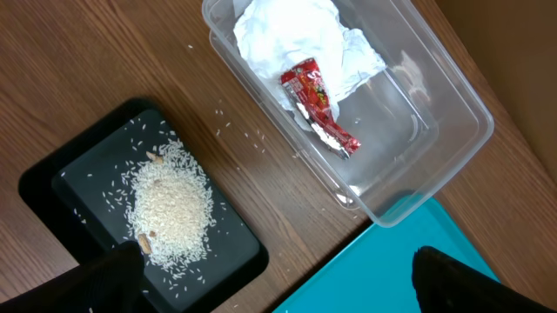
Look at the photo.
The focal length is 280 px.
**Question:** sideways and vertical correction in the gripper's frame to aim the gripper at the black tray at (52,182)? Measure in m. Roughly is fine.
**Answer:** Shift 0.29m left and 0.11m down.

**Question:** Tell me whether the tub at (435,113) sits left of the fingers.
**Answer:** No.

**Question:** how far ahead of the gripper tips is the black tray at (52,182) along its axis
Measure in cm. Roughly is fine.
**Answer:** The black tray at (52,182) is 24cm ahead.

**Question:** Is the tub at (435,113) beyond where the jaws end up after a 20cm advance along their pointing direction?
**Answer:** Yes.

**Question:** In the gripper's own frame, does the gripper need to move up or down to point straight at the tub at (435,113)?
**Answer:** It's down in the gripper's frame.

